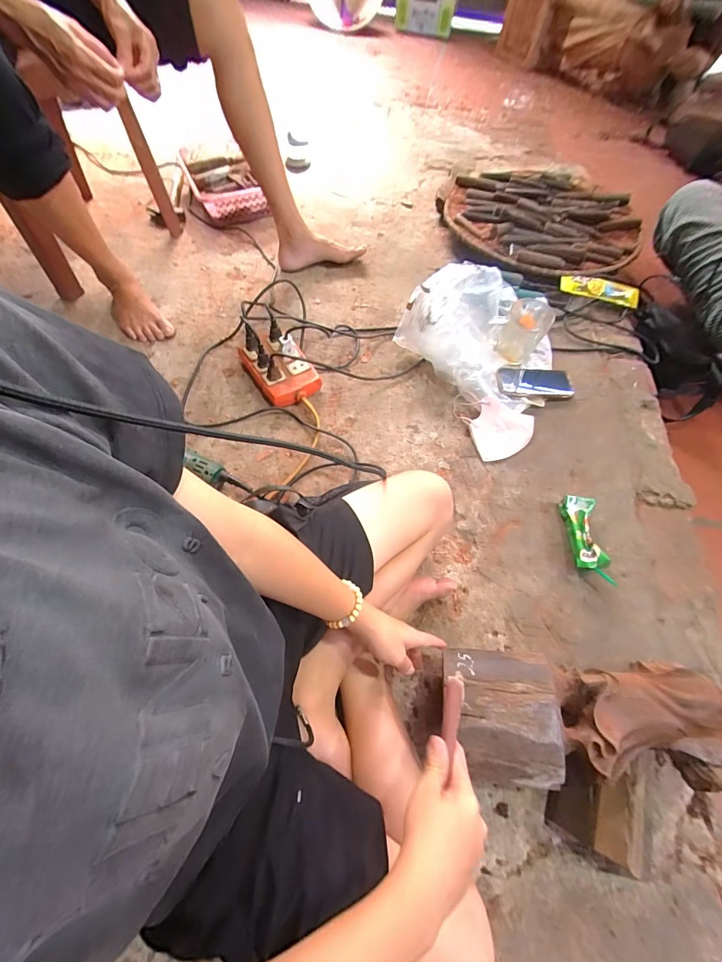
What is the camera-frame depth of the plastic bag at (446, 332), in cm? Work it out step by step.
Edge pixels: (473, 264), (473, 400)
Real size parallel to the image plane ≈ 27.6 cm
Apparent size = 400 - 264 = 136 px
Focal length ≈ 360 px
Depth = focal length × real size / apparent size = 360 × 27.6 / 136 = 73.1 cm
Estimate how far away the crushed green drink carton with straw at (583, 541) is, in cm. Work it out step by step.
Edge pixels: (589, 497), (611, 585)
Real size parallel to the image plane ≈ 14.2 cm
Apparent size = √((611 - 589)² + (585 - 497)²) = 91 px
Depth = focal length × real size / apparent size = 360 × 14.2 / 91 = 56.2 cm
